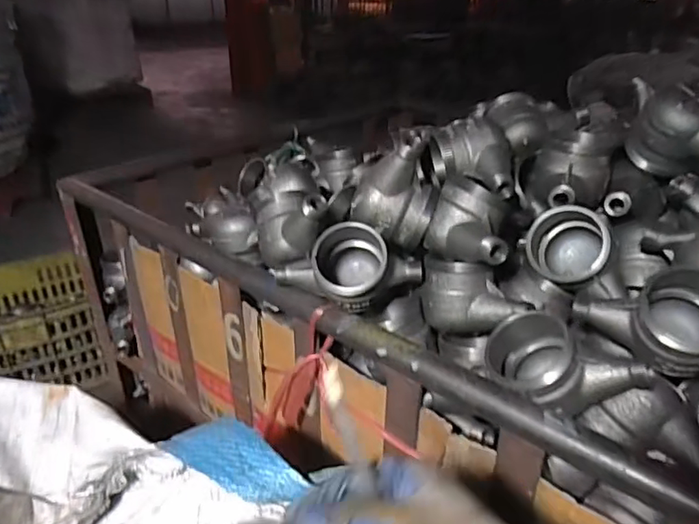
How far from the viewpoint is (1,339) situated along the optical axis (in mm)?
1384

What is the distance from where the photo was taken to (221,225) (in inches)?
28.52

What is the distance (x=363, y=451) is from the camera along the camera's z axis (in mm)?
614

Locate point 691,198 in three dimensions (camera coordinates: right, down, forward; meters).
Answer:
(0.364, -0.068, 0.583)

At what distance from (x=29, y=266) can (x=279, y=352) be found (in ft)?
4.32

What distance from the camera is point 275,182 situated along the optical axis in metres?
0.72

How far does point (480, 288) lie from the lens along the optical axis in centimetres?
58.0

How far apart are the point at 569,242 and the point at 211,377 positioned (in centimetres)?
55.0

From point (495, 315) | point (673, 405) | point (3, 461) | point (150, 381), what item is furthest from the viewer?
point (150, 381)

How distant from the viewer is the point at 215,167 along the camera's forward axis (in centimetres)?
114.9

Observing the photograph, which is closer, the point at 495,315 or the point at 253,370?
the point at 495,315

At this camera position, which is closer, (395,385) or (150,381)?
(395,385)

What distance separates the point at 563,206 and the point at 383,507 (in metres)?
0.39

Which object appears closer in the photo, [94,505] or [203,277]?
[94,505]

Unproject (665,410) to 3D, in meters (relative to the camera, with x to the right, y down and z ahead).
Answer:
(0.275, 0.129, 0.474)

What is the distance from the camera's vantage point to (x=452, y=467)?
52.2cm

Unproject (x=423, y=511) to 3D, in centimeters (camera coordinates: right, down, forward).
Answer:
(3.9, 13.1, 28.4)

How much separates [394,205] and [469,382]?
0.647 feet

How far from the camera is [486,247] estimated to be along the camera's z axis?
527 mm

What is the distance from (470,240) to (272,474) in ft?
0.97

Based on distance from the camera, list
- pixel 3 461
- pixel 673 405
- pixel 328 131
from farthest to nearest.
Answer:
pixel 328 131 → pixel 3 461 → pixel 673 405

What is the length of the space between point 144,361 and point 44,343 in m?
0.60

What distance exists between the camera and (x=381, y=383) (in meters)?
0.57
